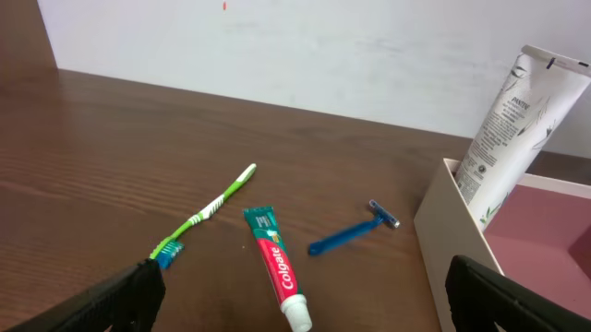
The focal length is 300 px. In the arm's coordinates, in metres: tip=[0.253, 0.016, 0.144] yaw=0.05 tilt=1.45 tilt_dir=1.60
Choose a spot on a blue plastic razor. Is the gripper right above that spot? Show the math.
Blue plastic razor: at (345, 235)
Going straight down, the gripper lands: below the picture
Gap right in the picture ≈ 0.076 m
Gap up in the picture ≈ 0.170 m
Picture right, in the arm's axes = (cos(yaw), sin(yaw)) = (cos(0.05), sin(0.05)) = (0.999, 0.050)
Picture up, in the arm's axes = (-sin(yaw), cos(yaw)) = (-0.050, 0.999)
Move = gap right × picture right + gap up × picture up = 0.076 × (0.999, 0.050) + 0.170 × (-0.050, 0.999) = (0.067, 0.174) m
Goal = tip + move = (0.253, 0.016) + (0.067, 0.174) = (0.320, 0.190) m
Length of the move = √(0.067² + 0.174²) = 0.186 m
Lined up (within 0.02 m)? 0.186 ≥ 0.02, so no
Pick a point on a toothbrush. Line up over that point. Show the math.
Toothbrush: at (169, 248)
Going straight down, the gripper lands: below the picture
Gap right in the picture ≈ -0.097 m
Gap up in the picture ≈ 0.129 m
Picture right, in the arm's axes = (cos(yaw), sin(yaw)) = (cos(0.05), sin(0.05)) = (0.999, 0.050)
Picture up, in the arm's axes = (-sin(yaw), cos(yaw)) = (-0.050, 0.999)
Move = gap right × picture right + gap up × picture up = -0.097 × (0.999, 0.050) + 0.129 × (-0.050, 0.999) = (-0.103, 0.124) m
Goal = tip + move = (0.253, 0.016) + (-0.103, 0.124) = (0.150, 0.140) m
Length of the move = √((-0.103)² + 0.124²) = 0.161 m
Lined up already (within 0.02 m)? 0.161 ≥ 0.02, so no
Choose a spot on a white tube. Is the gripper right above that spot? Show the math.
White tube: at (548, 78)
Going straight down, the gripper lands: below the picture
Gap right in the picture ≈ 0.190 m
Gap up in the picture ≈ 0.168 m
Picture right, in the arm's axes = (cos(yaw), sin(yaw)) = (cos(0.05), sin(0.05)) = (0.999, 0.050)
Picture up, in the arm's axes = (-sin(yaw), cos(yaw)) = (-0.050, 0.999)
Move = gap right × picture right + gap up × picture up = 0.190 × (0.999, 0.050) + 0.168 × (-0.050, 0.999) = (0.181, 0.177) m
Goal = tip + move = (0.253, 0.016) + (0.181, 0.177) = (0.434, 0.193) m
Length of the move = √(0.181² + 0.177²) = 0.253 m
Lined up (within 0.02 m)? 0.253 ≥ 0.02, so no
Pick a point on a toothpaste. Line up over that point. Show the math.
Toothpaste: at (259, 216)
Going straight down, the gripper lands: below the picture
Gap right in the picture ≈ -0.019 m
Gap up in the picture ≈ 0.180 m
Picture right, in the arm's axes = (cos(yaw), sin(yaw)) = (cos(0.05), sin(0.05)) = (0.999, 0.050)
Picture up, in the arm's axes = (-sin(yaw), cos(yaw)) = (-0.050, 0.999)
Move = gap right × picture right + gap up × picture up = -0.019 × (0.999, 0.050) + 0.180 × (-0.050, 0.999) = (-0.028, 0.179) m
Goal = tip + move = (0.253, 0.016) + (-0.028, 0.179) = (0.225, 0.195) m
Length of the move = √((-0.028)² + 0.179²) = 0.181 m
Lined up already (within 0.02 m)? 0.181 ≥ 0.02, so no
